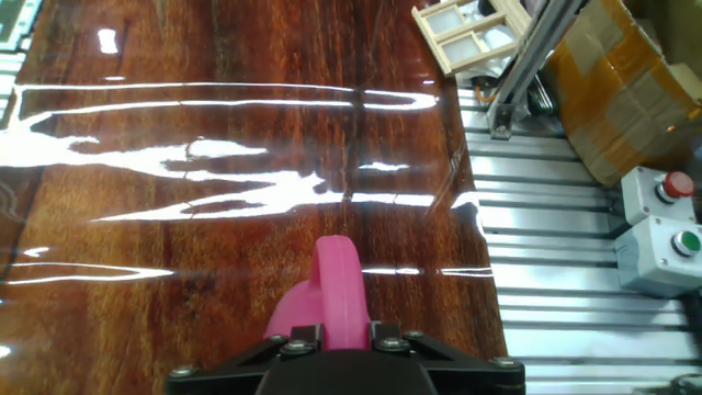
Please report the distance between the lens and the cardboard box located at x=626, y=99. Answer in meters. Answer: Estimated at 0.604 m.
